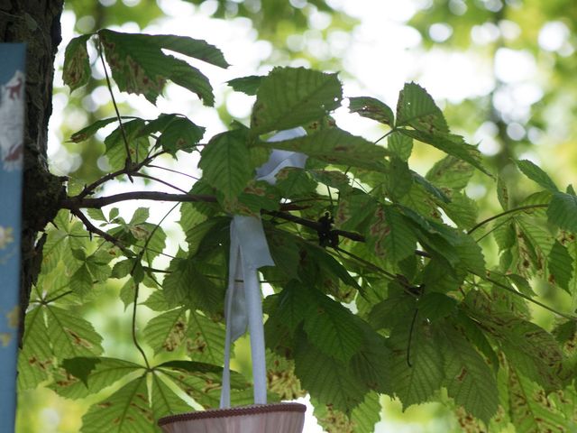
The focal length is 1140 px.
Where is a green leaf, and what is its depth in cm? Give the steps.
Position in the image: (335, 149)
Edges: (257, 143), (384, 156)
Span in the image = √((384 - 257)² + (156 - 143)²) = 128 px
Real span ≈ 12.4 cm
Distance from the camera = focal length · real span / span in the image = 1140 · 12.4 / 128 = 110.4 cm
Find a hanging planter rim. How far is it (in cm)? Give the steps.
Position in the image: (233, 412)
Edges: (158, 421), (304, 405)
Span in the image = √((304 - 158)² + (421 - 405)²) = 147 px
Real span ≈ 14.4 cm
Distance from the camera = focal length · real span / span in the image = 1140 · 14.4 / 147 = 111.7 cm
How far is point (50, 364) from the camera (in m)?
1.508
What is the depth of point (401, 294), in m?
1.358
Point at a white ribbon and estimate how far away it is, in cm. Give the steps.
Position in the image: (247, 276)
Edges: (228, 406), (274, 135)
Span in the image = √((274 - 228)² + (406 - 135)²) = 275 px
Real span ≈ 29.6 cm
Distance from the camera = focal length · real span / span in the image = 1140 · 29.6 / 275 = 122.7 cm
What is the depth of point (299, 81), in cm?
109.9
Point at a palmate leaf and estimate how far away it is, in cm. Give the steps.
Position in the image: (157, 65)
Edges: (105, 53), (224, 67)
Span in the image = √((224 - 105)² + (67 - 53)²) = 120 px
Real span ≈ 13.1 cm
Distance from the camera = focal length · real span / span in the image = 1140 · 13.1 / 120 = 124.5 cm
